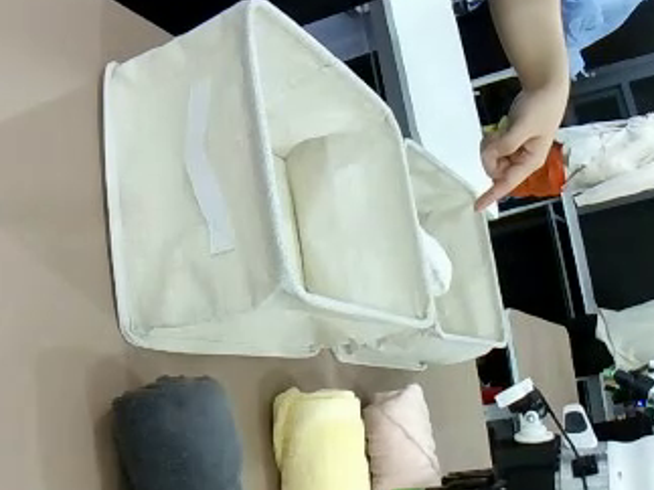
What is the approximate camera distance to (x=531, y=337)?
7.599 ft

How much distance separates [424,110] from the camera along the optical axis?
136.6cm

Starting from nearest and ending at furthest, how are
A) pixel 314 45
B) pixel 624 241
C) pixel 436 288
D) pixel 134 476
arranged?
pixel 134 476 < pixel 314 45 < pixel 436 288 < pixel 624 241

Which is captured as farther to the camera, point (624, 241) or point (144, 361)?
point (624, 241)

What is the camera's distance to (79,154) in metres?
0.48

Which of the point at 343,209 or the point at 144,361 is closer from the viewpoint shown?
the point at 144,361

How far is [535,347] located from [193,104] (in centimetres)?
205.9

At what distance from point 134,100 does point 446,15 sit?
4.776 feet

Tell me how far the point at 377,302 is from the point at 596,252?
417.6 cm

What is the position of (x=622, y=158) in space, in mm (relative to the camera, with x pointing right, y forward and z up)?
(1469, 3466, 456)

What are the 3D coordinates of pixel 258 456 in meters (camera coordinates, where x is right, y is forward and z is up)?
(-0.056, 0.582, -0.172)

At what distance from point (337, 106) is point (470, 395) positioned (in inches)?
25.65

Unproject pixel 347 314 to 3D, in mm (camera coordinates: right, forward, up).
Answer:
(14, 490, -46)

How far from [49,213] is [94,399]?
0.399ft

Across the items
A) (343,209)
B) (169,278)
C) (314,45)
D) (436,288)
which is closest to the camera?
(169,278)

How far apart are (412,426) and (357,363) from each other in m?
0.10

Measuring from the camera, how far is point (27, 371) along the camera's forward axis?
0.40m

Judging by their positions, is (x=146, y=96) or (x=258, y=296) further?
(x=146, y=96)

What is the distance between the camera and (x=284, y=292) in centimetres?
43.4

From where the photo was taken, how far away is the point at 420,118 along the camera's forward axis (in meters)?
1.33

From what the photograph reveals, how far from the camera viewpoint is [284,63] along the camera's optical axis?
1.890 ft

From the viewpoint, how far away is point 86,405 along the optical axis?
43.1 centimetres

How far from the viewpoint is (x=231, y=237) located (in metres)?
0.46
